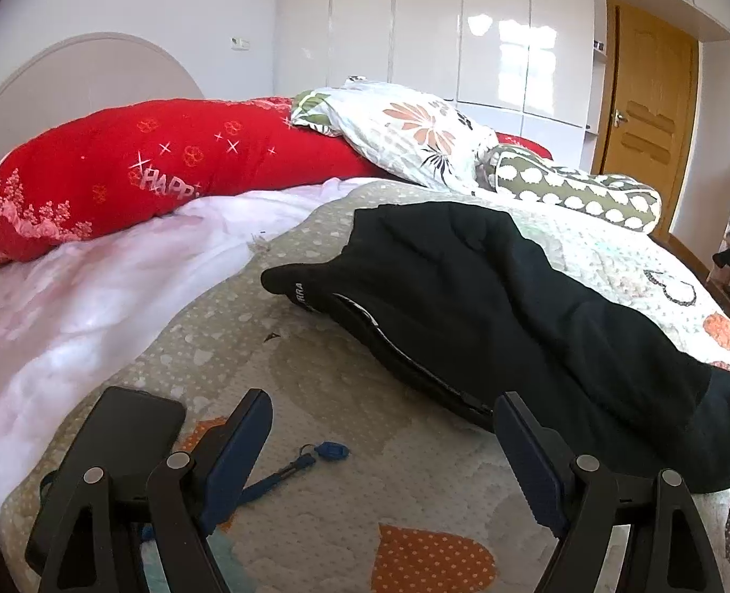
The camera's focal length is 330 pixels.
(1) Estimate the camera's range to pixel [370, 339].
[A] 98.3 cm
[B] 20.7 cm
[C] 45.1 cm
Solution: [B]
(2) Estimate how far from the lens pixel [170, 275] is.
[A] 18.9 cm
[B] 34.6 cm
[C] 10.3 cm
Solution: [B]
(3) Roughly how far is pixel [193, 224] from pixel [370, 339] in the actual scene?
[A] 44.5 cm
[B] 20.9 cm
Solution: [A]
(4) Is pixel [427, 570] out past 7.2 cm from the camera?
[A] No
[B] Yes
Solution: [B]
